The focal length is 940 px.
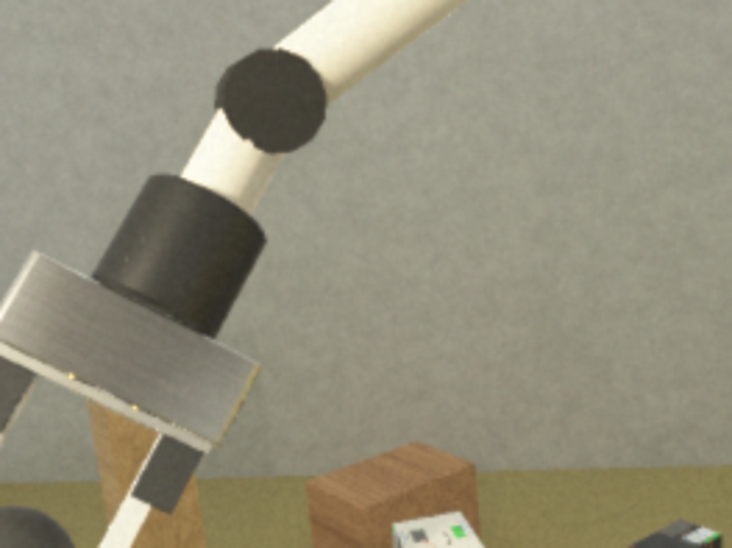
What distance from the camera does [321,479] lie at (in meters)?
2.543

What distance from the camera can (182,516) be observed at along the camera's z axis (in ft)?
6.624

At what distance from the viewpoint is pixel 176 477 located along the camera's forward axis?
47.8cm

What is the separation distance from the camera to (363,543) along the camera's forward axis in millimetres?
2353

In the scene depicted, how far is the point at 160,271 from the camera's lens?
47.3 centimetres
